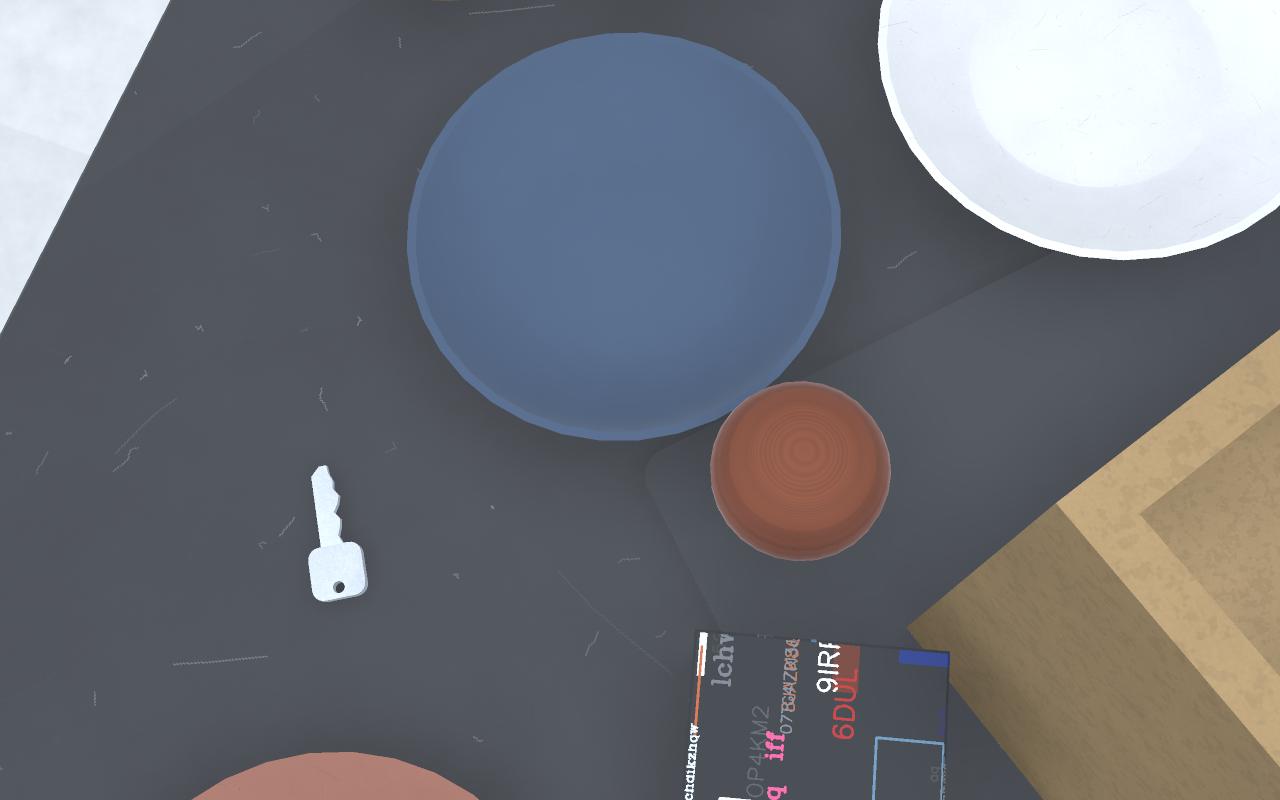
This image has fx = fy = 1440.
Which is nearer in depth, the ball at column 800, row 471 or the bowl at column 624, row 236? Return JSON.

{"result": "ball"}

Find the real distance, not the image one, between the key at column 333, row 550 and the bowl at column 624, row 236. I need it in centimetres. A rough figure will do. Return JSON.

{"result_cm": 15}

Using depth, how far is the ball at column 800, row 471 from point column 1209, row 481 (centimetres)? A rough figure will do. Return JSON.

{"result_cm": 15}

how far apart point column 1134, row 737 and point column 428, row 741
I need it in centimetres. A rough figure will do. Return JSON.

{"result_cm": 24}

How much distance separates the camera from the key at column 333, row 550 (centimetres)? A rough figure will do. Return JSON.

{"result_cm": 48}

